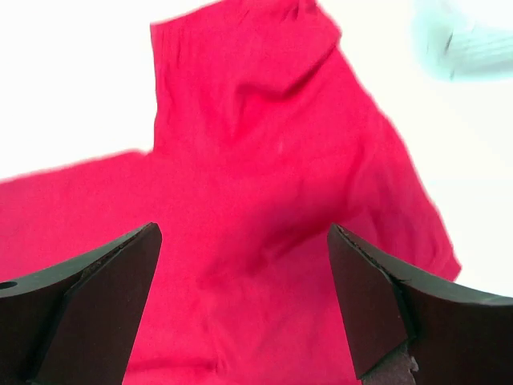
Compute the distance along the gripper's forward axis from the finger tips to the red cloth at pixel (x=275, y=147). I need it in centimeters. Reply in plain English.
To be level with the red cloth at pixel (x=275, y=147), the gripper must still advance 12.4 centimeters.
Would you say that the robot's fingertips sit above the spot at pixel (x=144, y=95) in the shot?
No.
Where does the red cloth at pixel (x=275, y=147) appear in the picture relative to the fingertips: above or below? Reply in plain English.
In the picture, the red cloth at pixel (x=275, y=147) is above the fingertips.
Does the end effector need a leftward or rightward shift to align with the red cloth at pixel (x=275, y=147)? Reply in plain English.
Measured against the claw, the red cloth at pixel (x=275, y=147) lies right.
